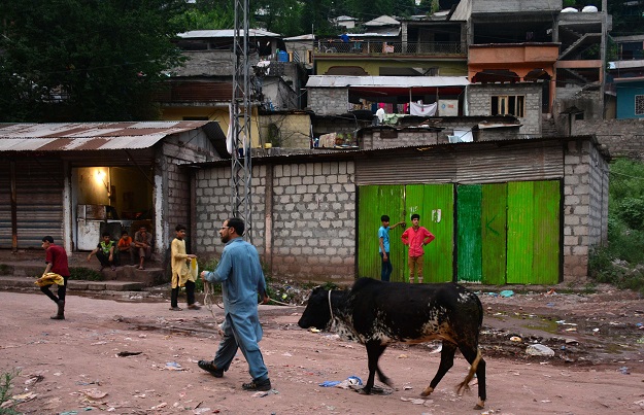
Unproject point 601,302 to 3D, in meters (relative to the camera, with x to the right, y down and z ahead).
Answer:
(5.53, 1.88, 12.26)

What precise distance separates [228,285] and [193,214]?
38.4 ft

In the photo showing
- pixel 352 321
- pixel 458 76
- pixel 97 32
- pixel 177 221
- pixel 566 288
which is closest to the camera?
pixel 352 321

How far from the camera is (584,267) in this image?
44.5 ft

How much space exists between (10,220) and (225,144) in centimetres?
738

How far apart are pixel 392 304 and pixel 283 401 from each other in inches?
54.9

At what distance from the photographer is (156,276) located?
51.9 feet

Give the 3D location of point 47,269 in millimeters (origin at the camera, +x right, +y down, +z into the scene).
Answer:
(-4474, 1009, 10102)

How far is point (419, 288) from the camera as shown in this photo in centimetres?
608

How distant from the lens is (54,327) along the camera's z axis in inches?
366

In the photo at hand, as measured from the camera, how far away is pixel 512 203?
14.2 metres

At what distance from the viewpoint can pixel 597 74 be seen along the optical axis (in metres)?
40.2

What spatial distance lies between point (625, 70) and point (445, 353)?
138 feet

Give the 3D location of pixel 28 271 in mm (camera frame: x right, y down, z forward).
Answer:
(-7800, 1697, 16438)

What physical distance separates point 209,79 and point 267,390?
2706 centimetres

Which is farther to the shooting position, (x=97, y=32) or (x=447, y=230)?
(x=97, y=32)

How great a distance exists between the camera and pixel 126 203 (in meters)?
20.8

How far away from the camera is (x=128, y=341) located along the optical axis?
8.26 m

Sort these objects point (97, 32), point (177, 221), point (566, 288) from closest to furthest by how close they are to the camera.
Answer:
point (566, 288) → point (177, 221) → point (97, 32)

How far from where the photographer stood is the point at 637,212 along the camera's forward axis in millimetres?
23609

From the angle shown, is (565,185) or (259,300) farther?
(565,185)

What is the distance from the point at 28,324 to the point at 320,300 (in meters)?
5.30

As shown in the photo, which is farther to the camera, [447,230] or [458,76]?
[458,76]
